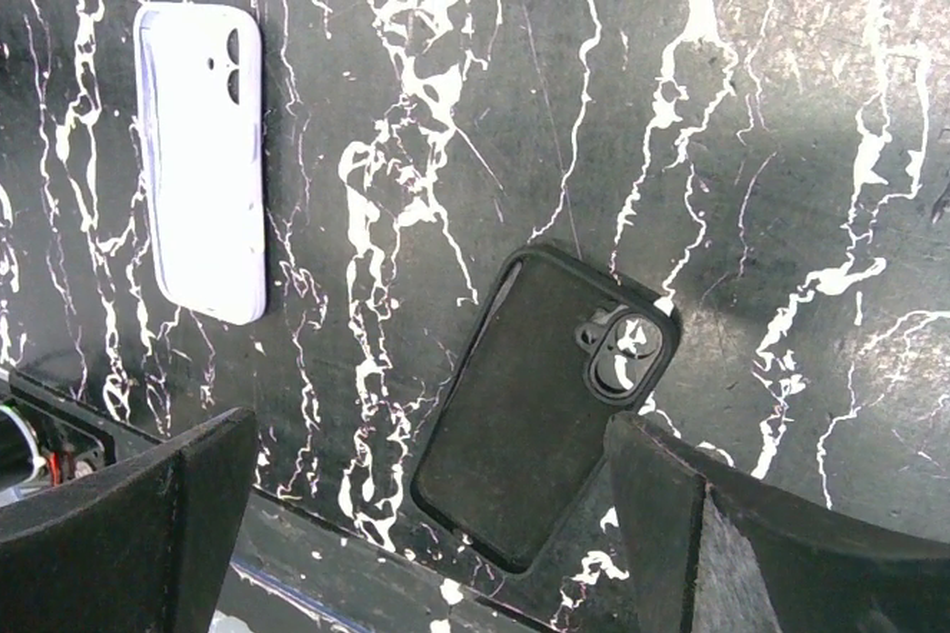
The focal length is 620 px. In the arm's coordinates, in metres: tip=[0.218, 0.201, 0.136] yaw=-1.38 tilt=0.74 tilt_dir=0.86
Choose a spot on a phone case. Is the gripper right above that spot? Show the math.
Phone case: at (532, 403)
Spot straight below the gripper: (584, 312)
Gap right in the image ≈ -0.022 m
Gap up in the image ≈ -0.044 m
Image right, in the arm's axes = (cos(yaw), sin(yaw)) = (cos(-1.38), sin(-1.38)) = (0.190, -0.982)
Image up, in the arm's axes = (-sin(yaw), cos(yaw)) = (0.982, 0.190)
Move = gap right × image right + gap up × image up = -0.022 × (0.190, -0.982) + (-0.044) × (0.982, 0.190) = (-0.047, 0.013) m
New position = tip + move = (0.218, 0.201) + (-0.047, 0.013) = (0.171, 0.214) m
Distance to move = √((-0.047)² + 0.013²) = 0.049 m
Lined up (within 0.02 m)? 0.049 ≥ 0.02, so no
